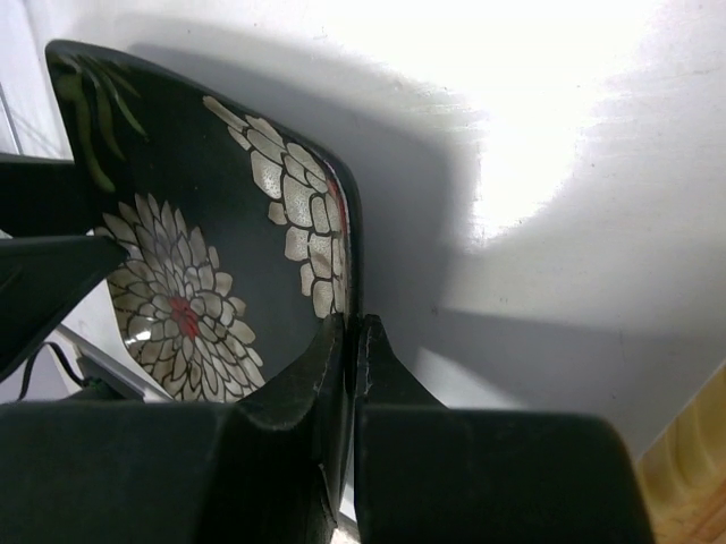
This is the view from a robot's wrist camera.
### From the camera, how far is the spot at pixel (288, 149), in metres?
0.141 metres

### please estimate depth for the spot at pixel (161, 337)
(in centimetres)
26.0 centimetres

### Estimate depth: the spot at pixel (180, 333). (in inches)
9.8 inches

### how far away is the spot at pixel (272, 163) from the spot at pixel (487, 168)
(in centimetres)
7.2 centimetres

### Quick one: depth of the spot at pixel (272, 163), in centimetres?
14.7 centimetres

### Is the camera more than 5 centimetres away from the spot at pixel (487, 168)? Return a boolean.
true

